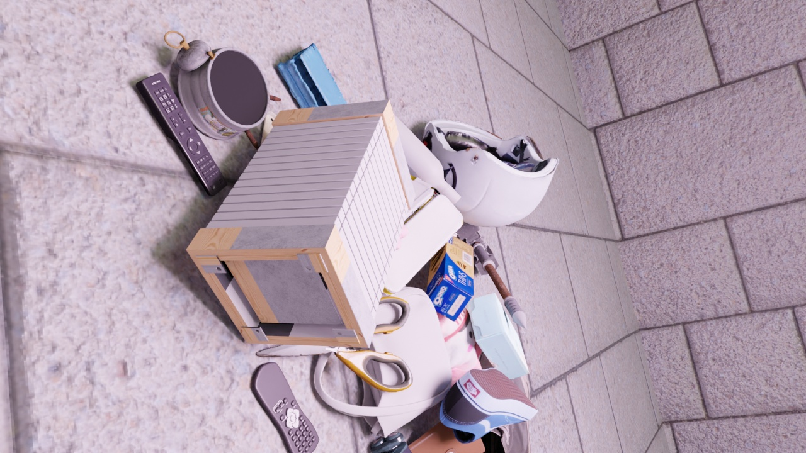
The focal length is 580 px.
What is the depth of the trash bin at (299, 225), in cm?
64.6
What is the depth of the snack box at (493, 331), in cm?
96.3
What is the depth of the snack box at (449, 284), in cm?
94.7
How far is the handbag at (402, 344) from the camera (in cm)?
78.4
